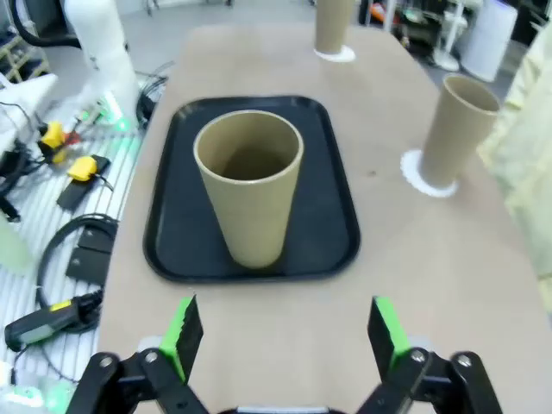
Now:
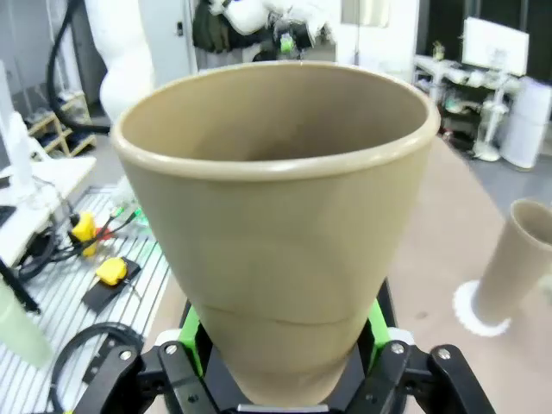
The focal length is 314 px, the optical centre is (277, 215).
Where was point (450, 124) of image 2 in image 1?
[408, 31]
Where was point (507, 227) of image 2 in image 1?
[443, 95]
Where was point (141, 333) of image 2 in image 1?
[116, 218]
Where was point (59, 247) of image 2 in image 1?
[31, 158]
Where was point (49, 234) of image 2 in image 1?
[19, 151]
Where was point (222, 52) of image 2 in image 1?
out of view
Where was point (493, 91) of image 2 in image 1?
[454, 4]
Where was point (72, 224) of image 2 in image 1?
[41, 134]
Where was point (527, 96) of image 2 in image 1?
[489, 12]
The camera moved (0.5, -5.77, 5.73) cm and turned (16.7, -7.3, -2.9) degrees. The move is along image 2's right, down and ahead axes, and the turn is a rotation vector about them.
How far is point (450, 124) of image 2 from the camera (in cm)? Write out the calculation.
In image 1: (408, 31)
Lens distortion: too large to triangulate
Depth by eye ~ 248.0 cm
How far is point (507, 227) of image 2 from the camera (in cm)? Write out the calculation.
In image 1: (443, 95)
Lens distortion: too large to triangulate
Depth by eye ~ 28.2 cm
